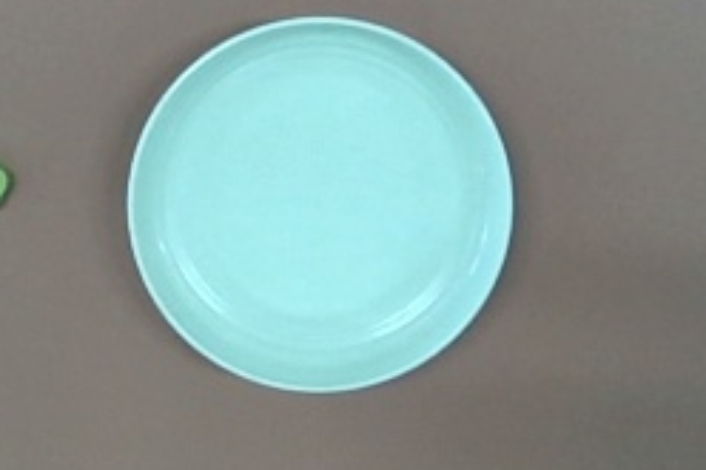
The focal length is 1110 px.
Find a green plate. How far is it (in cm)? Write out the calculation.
Location: (320, 206)
Opposite edges: (126, 205), (513, 205)
Span in pixels = 513 - 126 = 387 px
Real span ≈ 19.9 cm
Depth = focal length * real span / span in pixels = 1110 * 19.9 / 387 = 57.1 cm
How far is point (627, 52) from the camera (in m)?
0.570
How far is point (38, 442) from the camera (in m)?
0.623
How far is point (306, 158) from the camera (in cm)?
58.1
